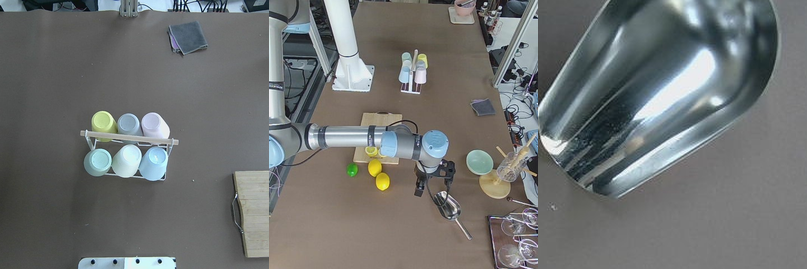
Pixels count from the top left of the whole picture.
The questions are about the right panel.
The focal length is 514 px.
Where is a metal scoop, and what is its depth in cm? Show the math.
Pixel: (666, 68)
Edge pixels: (606, 2), (752, 104)
Size in pixels = sqrt((752 - 606)^2 + (104 - 2)^2) = 178 px
Actual size ≈ 9.6 cm
Depth = focal length * actual size / size in pixels = 514 * 9.6 / 178 = 27.7 cm
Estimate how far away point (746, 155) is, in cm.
31.6
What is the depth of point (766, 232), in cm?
32.1
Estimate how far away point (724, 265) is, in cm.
32.2
